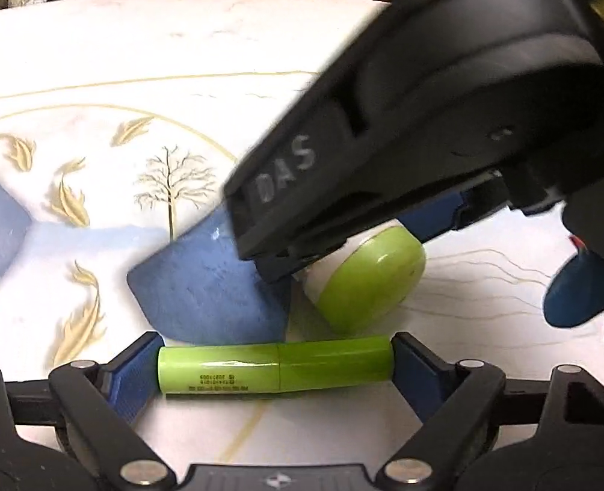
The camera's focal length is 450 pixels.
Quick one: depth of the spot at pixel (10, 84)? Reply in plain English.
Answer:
About 10.0 in from the camera.
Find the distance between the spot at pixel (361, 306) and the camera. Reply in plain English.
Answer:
Looks like 6.2 in.
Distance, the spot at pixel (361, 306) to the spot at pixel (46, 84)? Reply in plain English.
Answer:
Roughly 10.1 in.
